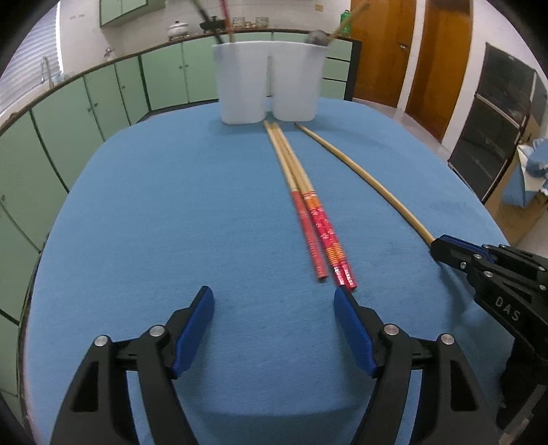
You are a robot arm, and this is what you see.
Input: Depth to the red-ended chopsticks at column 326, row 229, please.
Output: 14.6 cm.
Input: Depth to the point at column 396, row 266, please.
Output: 13.4 cm.
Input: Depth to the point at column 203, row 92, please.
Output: 163.8 cm.
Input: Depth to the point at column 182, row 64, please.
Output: 135.6 cm.
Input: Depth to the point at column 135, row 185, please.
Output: 18.2 cm.
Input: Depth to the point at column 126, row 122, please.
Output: 132.0 cm.
